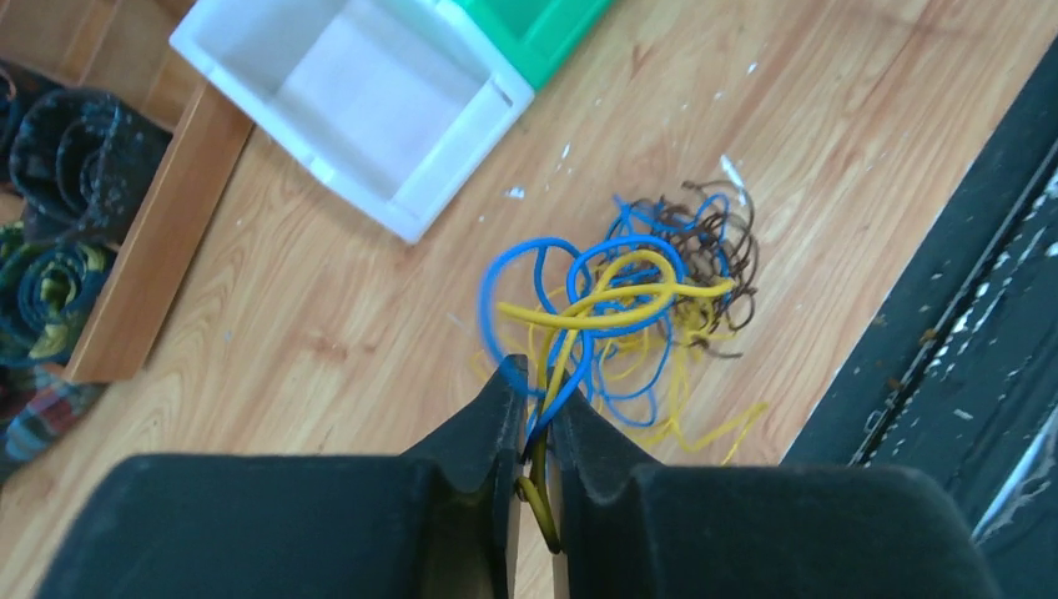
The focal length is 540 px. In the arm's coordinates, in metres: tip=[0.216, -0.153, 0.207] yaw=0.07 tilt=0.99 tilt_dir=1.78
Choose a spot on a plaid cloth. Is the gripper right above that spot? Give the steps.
Plaid cloth: pixel (45, 402)
Going straight down, the gripper lands at: (600, 368)
Offset right in the image ≈ -0.390 m
Offset up in the image ≈ -0.034 m
Image right, in the arm's axes = (cos(yaw), sin(yaw)) = (cos(0.07), sin(0.07)) = (0.998, 0.070)
Image up, in the arm's axes = (-sin(yaw), cos(yaw)) = (-0.070, 0.998)
Move = offset right * image right + offset up * image up = -0.390 * (0.998, 0.070) + (-0.034) * (-0.070, 0.998) = (-0.387, -0.061) m
Target = tip + move = (0.216, -0.153) + (-0.387, -0.061) = (-0.171, -0.214) m
Length of the move = sqrt((-0.387)^2 + (-0.061)^2) = 0.392 m
Lined up (within 0.02 m)? 0.392 >= 0.02, so no
